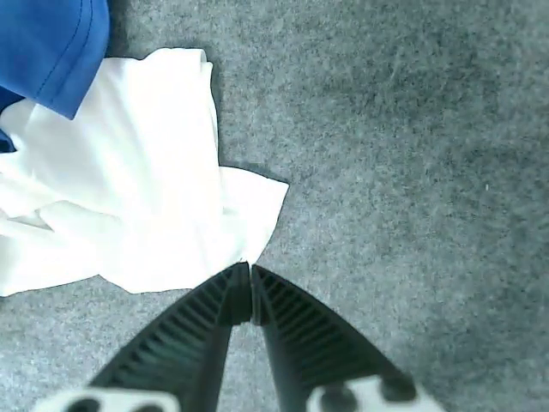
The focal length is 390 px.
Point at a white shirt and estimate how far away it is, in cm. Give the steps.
Position in the image: (129, 206)
Endpoints: (140, 60), (145, 291)
Apparent span = √((145 − 140)² + (291 − 60)²) = 231 px
Actual span ≈ 13.3 cm
Distance = focal length × actual span ÷ apparent span = 390 × 13.3 ÷ 231 = 22.5 cm
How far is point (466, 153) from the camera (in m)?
0.214
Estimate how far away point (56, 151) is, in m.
0.182
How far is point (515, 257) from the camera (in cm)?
22.4
